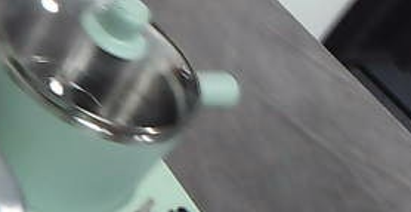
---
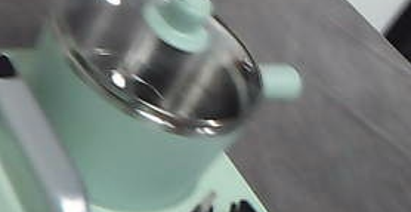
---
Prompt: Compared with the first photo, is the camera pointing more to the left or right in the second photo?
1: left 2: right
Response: 1

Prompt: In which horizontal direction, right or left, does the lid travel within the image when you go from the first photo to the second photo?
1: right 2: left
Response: 1

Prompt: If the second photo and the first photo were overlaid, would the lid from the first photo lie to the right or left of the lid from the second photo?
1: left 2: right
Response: 1

